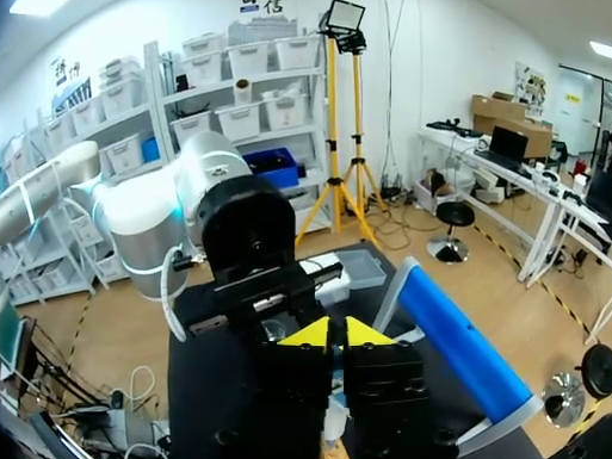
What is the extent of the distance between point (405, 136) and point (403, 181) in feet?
1.815

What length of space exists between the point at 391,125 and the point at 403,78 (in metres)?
0.553

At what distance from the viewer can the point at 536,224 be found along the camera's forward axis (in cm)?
191.3

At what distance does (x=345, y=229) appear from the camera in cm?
231.5

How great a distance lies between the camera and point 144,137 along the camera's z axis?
1737 millimetres

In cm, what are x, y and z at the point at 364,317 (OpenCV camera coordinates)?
(14.2, 22.1, 59.0)

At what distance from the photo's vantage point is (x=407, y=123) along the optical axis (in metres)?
2.409

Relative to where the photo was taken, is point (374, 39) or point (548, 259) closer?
point (548, 259)

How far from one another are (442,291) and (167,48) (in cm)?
241.7

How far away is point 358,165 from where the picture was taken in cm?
200.1

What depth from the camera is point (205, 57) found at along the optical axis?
1315mm

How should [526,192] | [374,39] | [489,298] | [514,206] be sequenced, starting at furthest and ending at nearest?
1. [526,192]
2. [514,206]
3. [374,39]
4. [489,298]

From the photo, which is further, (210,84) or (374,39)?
(374,39)

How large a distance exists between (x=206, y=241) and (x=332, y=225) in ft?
6.940

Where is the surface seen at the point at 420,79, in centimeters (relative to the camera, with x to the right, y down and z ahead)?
(117.6, -163.5, 215.4)

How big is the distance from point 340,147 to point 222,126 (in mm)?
1223

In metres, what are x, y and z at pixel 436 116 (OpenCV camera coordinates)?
(1.463, -1.328, 2.419)

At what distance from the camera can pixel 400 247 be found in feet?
6.570

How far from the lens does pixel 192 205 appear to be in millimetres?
229

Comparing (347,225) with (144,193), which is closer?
(144,193)

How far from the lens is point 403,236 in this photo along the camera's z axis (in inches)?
83.07

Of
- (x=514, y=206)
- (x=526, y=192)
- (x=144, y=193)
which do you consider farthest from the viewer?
(x=526, y=192)

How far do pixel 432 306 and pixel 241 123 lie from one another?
155.6 centimetres
